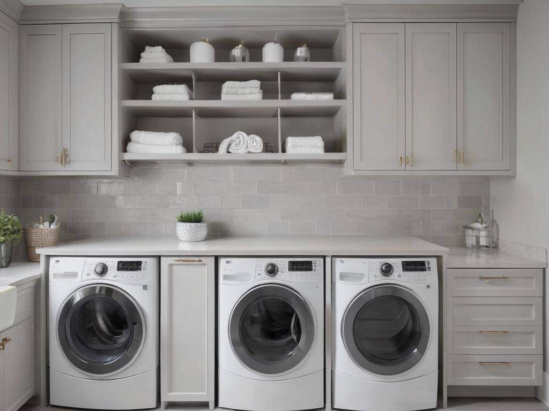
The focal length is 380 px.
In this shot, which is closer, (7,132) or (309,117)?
(7,132)

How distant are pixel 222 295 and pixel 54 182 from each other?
5.60ft

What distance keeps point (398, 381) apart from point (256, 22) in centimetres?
246

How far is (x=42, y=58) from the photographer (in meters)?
2.48

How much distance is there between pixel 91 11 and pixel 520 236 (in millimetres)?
3236

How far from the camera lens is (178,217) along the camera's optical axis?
8.67 ft

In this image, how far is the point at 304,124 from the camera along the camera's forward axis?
2997 mm

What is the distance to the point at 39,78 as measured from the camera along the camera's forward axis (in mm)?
2480

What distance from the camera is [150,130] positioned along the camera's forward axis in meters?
2.93

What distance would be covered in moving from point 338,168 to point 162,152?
52.3 inches

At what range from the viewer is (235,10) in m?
2.55

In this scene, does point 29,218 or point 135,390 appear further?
point 29,218

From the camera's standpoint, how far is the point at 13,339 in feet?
6.61

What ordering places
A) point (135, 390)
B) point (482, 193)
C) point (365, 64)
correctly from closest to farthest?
point (135, 390) < point (365, 64) < point (482, 193)

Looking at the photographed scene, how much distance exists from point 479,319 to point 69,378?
2502 mm

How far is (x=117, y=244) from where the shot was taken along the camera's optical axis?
2.39 metres

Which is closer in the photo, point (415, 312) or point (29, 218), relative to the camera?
point (415, 312)

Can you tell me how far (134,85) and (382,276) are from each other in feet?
7.40

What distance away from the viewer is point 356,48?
261 cm

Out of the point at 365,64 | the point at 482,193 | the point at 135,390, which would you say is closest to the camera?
the point at 135,390

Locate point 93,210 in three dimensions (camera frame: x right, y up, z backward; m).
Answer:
(-1.42, -0.04, -2.91)

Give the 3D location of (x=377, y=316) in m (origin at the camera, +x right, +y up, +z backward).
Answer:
(0.60, -0.65, -2.29)

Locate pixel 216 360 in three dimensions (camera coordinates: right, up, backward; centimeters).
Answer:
(-36, -95, -232)
